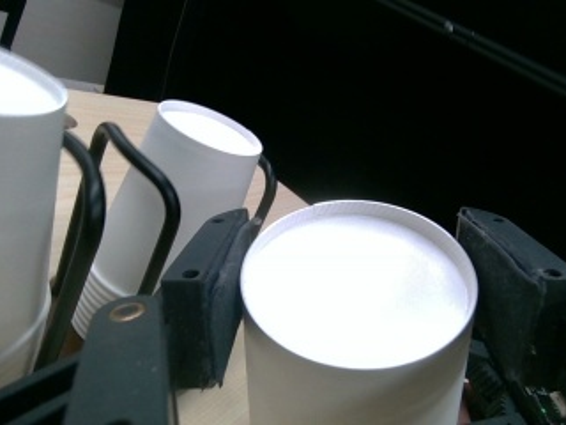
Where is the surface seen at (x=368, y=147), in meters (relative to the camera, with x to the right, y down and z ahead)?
(0.247, -0.185, 1.083)

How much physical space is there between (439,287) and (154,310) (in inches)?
2.34

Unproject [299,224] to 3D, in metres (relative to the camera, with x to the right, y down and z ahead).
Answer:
(0.005, 0.003, 0.107)

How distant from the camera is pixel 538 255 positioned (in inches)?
2.88

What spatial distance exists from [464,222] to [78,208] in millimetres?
187

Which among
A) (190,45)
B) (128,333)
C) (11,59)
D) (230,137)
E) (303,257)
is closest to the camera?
(128,333)

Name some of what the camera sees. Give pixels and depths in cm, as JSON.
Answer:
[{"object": "cup", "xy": [358, 300], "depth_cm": 8.4}]

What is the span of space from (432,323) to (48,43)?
5.738ft

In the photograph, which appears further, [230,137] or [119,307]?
[230,137]

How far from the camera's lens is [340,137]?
44.43 inches

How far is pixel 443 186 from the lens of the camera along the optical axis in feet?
3.233

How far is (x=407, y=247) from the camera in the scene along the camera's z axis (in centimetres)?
9.4

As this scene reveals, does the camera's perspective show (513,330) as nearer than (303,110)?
Yes

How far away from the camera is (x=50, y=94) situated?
131 mm

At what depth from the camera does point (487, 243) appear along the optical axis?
0.084 meters

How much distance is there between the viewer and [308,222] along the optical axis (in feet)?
0.356

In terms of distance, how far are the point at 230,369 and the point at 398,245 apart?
0.655ft

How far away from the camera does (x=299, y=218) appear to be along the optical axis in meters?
0.107
